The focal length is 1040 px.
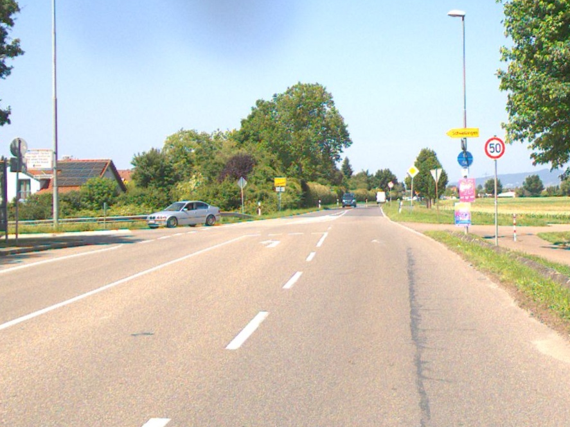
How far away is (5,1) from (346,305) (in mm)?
23841

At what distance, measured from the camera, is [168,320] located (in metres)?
12.3

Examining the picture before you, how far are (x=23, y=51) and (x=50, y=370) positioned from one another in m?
30.5

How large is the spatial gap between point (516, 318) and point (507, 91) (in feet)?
70.8

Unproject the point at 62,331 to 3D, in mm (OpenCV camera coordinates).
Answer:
(-2388, 1211, 11689)

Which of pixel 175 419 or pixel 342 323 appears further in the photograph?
pixel 342 323

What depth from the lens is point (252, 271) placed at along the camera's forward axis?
750 inches

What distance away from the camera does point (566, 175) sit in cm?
3469

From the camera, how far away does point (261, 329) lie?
11327mm

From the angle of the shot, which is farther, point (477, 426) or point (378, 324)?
point (378, 324)

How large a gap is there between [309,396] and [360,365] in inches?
57.1

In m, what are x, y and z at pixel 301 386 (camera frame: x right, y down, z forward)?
(0.13, 1.26, 8.01)

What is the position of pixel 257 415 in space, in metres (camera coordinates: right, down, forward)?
(-0.18, 1.29, 7.08)

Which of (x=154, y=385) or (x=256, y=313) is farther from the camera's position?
(x=256, y=313)

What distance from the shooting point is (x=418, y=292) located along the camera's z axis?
15.1 m

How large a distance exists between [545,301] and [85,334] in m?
5.76

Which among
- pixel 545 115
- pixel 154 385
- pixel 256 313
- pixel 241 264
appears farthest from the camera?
pixel 545 115

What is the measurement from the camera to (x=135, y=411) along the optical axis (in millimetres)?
7203

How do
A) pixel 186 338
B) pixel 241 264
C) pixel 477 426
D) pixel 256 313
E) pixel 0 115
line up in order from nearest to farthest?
pixel 477 426, pixel 186 338, pixel 256 313, pixel 241 264, pixel 0 115

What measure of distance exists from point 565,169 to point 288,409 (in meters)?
29.4

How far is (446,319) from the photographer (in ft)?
39.7

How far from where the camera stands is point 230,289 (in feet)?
51.3

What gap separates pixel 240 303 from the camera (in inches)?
543
